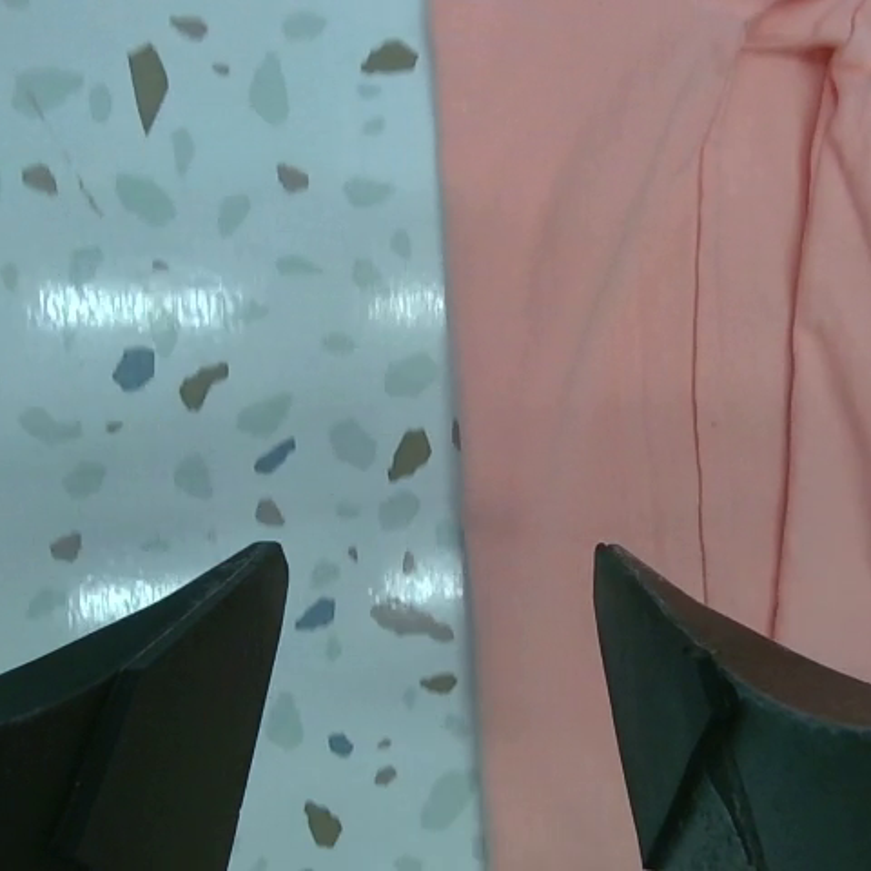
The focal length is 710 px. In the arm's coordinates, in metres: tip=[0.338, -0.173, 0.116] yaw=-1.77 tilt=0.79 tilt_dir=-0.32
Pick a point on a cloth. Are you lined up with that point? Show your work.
Cloth: at (741, 222)
Spot straight below the gripper: (411, 494)
Offset right in the image ~ 0.121 m
Offset up in the image ~ 0.099 m
Image right, in the arm's axes = (cos(yaw), sin(yaw)) = (cos(-1.77), sin(-1.77)) = (-0.198, -0.980)
Image up, in the arm's axes = (-sin(yaw), cos(yaw)) = (0.980, -0.198)
Move = offset right * image right + offset up * image up = 0.121 * (-0.198, -0.980) + 0.099 * (0.980, -0.198) = (0.073, -0.138) m
New position = tip + move = (0.338, -0.173) + (0.073, -0.138) = (0.411, -0.311) m
Distance to move = sqrt(0.073**2 + (-0.138)**2) = 0.156 m
Lined up (within 0.02 m)? 0.156 >= 0.02, so no
